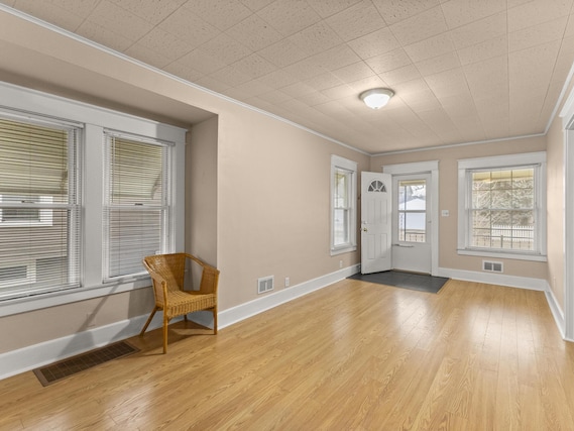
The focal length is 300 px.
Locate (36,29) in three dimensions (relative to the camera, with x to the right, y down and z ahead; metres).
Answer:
(-1.66, -1.23, 1.99)

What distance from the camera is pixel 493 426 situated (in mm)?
1739

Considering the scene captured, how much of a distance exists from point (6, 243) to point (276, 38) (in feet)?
8.69

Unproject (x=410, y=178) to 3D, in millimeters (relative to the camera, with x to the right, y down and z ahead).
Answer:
(2533, -766, 6038)

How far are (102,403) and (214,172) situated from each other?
2.18 metres

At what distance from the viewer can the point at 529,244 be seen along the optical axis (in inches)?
192

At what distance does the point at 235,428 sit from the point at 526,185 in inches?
221

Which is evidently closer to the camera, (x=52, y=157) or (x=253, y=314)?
(x=52, y=157)

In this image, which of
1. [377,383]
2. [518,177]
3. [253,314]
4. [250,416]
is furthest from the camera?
[518,177]

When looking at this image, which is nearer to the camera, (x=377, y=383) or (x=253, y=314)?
(x=377, y=383)

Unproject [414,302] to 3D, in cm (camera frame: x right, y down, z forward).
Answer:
(176, 120, 406)

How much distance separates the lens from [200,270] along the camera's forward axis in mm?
3366

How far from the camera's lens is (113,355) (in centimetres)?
261

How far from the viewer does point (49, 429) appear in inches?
68.8

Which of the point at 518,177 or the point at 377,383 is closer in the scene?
the point at 377,383

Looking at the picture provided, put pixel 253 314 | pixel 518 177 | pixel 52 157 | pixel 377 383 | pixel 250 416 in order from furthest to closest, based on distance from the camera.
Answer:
pixel 518 177
pixel 253 314
pixel 52 157
pixel 377 383
pixel 250 416

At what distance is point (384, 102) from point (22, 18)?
2.97 metres

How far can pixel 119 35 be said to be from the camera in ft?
7.06

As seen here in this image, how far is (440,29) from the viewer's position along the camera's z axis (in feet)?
6.65

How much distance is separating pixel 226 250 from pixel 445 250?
168 inches

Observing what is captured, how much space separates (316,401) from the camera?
200 cm

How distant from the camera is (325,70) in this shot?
2.64m

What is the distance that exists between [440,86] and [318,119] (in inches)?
62.0
